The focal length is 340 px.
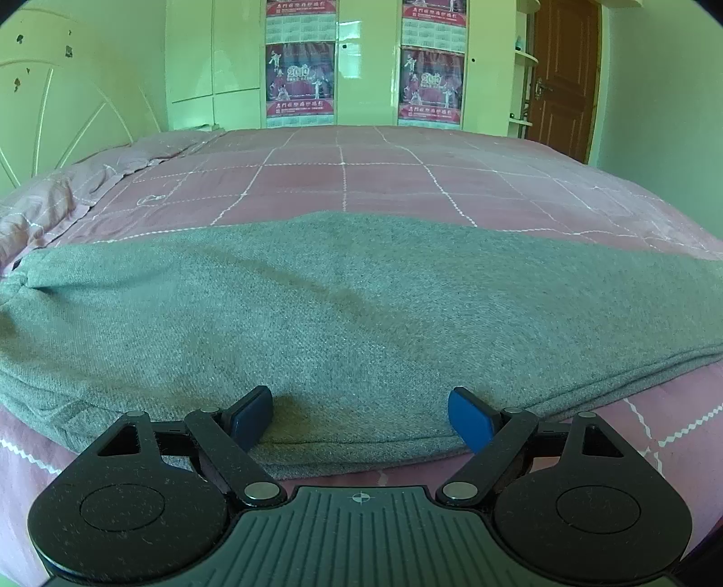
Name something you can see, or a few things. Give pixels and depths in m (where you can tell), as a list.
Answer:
- brown door [565, 72]: 1.843 m
- rumpled pink pillow [41, 203]
- pink checked bed [344, 176]: 0.535 m

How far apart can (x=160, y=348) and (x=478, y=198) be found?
0.465m

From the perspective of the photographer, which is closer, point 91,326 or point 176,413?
point 176,413

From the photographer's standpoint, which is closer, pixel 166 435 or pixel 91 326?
pixel 166 435

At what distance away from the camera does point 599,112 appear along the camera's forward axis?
2036 millimetres

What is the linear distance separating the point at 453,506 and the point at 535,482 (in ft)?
0.062

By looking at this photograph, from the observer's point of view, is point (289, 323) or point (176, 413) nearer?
point (176, 413)

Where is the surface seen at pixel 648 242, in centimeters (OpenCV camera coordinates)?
(44.1, -10.9, 37.4)

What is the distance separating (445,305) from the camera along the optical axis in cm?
22.6

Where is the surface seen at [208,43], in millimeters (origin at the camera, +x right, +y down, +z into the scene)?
(-856, -1512, 1302)

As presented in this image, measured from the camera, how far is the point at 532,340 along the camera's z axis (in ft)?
0.640

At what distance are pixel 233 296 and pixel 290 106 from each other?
1846 millimetres

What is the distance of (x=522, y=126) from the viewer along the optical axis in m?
2.130

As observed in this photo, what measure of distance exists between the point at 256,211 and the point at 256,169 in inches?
9.31

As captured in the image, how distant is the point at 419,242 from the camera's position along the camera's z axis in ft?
0.988

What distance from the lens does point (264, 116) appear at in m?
1.641

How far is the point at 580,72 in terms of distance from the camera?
182.5 cm

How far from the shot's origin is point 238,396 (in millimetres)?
155
